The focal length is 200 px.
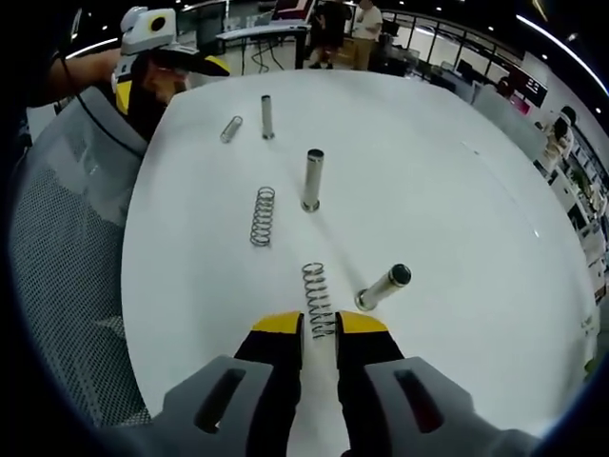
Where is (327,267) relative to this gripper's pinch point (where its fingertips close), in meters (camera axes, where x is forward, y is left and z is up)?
(0.022, -0.008, 0.032)

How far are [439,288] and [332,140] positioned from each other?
0.692 ft

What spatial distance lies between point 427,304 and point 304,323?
0.318 ft

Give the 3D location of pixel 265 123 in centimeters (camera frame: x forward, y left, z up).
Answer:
(22.2, 5.7, 12.8)

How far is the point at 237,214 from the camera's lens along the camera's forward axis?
16.9cm

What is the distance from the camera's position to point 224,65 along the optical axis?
7.80 inches

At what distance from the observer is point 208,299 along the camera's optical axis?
0.126 meters

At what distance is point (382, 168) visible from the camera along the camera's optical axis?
0.221 metres

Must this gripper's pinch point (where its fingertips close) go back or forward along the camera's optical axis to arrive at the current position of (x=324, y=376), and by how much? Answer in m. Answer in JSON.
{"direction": "back", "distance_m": 0.023}

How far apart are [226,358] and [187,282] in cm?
9.7

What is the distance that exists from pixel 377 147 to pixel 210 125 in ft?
0.840

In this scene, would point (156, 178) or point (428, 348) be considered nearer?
point (428, 348)

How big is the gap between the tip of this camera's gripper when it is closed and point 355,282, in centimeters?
3.9

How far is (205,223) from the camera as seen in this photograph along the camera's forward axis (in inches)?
6.36

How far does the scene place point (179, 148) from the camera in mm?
228

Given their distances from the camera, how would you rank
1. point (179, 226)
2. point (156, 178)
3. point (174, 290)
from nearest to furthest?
point (174, 290) < point (179, 226) < point (156, 178)

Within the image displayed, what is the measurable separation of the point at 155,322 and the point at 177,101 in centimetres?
51.6

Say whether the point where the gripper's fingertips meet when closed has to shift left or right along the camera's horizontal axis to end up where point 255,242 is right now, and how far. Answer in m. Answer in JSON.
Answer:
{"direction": "left", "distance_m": 0.049}

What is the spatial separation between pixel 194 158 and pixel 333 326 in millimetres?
241

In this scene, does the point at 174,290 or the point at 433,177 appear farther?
the point at 433,177

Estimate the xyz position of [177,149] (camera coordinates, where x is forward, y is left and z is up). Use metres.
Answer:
(0.227, 0.193, 0.112)

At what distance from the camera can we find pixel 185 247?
0.147m

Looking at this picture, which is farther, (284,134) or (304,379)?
(284,134)

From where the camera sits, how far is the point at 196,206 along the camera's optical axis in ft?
0.563

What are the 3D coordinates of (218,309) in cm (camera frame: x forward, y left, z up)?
(12.2, 6.6, -5.8)

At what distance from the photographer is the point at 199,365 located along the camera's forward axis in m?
0.097

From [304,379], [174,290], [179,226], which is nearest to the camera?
[304,379]
